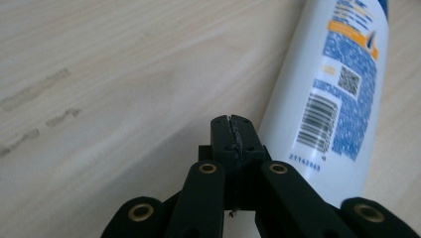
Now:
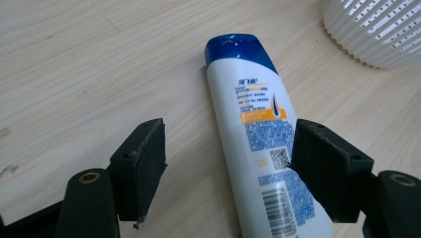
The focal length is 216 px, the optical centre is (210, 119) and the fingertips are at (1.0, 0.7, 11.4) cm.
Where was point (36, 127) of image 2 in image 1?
[97, 69]
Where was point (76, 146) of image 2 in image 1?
[143, 90]
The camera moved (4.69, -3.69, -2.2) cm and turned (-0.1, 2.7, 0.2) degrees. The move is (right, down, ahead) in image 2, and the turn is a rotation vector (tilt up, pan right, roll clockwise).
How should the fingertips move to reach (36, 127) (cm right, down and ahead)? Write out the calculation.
Same point in image 1: (97, 69)
Lens distortion: small
With the camera's turn undone = (97, 69) rotated by (0.1, -2.7, -0.2) degrees = (83, 68)
Disparity in y = 68 − 127 = -59 px
Pixels from centre = 68 − 119 = -51 px
Depth = (focal length × move down − pixels from centre × move ahead) ÷ disparity = (216 × (-3.69) − (-51) × (-2.2)) ÷ (-59) = (-797.04 − 112.2) ÷ (-59) = -909.24 ÷ (-59) = 15.4 cm
Right of the camera ≈ -12.6 cm
Down from the camera ≈ 0.6 cm
Offset = (right, down, depth) − fingertips = (-12.6, 0.6, 15.4) − (1.0, 0.7, 11.4) = (-13.6, -0.1, 4.0) cm
Would closing now pinch that exact spot? no
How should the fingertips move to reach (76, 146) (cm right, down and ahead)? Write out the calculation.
Same point in image 1: (143, 90)
Lens distortion: small
With the camera's turn undone = (143, 90) rotated by (0.1, -2.7, -0.2) degrees = (132, 89)
Disparity in y = 89 − 146 = -57 px
Pixels from centre = 89 − 119 = -30 px
Depth = (focal length × move down − pixels from centre × move ahead) ÷ disparity = (216 × (-3.69) − (-30) × (-2.2)) ÷ (-57) = (-797.04 − 66) ÷ (-57) = -863.04 ÷ (-57) = 15.1 cm
Right of the camera = (x − centre x) × depth ÷ focal length = (76 − 210) × 15.1 ÷ 216 = -9.4 cm
Down from the camera = (y − centre y) × depth ÷ focal length = (146 − 119) × 15.1 ÷ 216 = 1.9 cm
Offset = (right, down, depth) − fingertips = (-9.4, 1.9, 15.1) − (1.0, 0.7, 11.4) = (-10.4, 1.2, 3.7) cm
Would closing now pinch that exact spot? no
